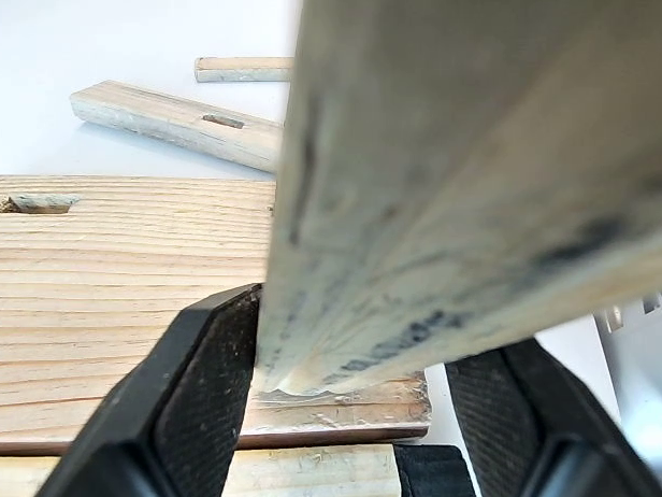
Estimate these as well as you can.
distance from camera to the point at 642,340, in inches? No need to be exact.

Depth: 6 inches.

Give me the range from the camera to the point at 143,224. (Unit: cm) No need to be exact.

15 centimetres.

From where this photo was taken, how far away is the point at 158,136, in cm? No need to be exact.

It's roughly 23 centimetres from the lens.

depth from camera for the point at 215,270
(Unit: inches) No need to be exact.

It's about 6 inches away.

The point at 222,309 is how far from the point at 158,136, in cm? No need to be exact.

That's roughly 20 centimetres.

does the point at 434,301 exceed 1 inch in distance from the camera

yes

